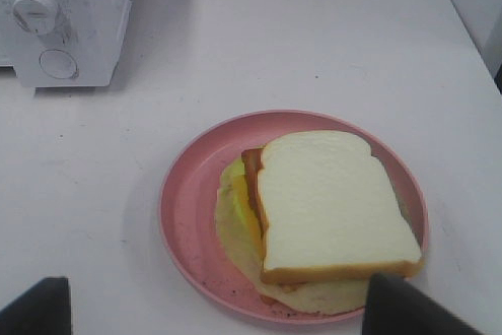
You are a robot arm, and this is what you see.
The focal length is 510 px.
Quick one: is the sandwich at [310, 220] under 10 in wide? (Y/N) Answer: Y.
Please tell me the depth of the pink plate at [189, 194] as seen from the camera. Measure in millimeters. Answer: 439 mm.
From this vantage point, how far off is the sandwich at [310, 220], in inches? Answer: 14.3 in.
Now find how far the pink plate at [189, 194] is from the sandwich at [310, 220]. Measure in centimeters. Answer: 11.9 cm.
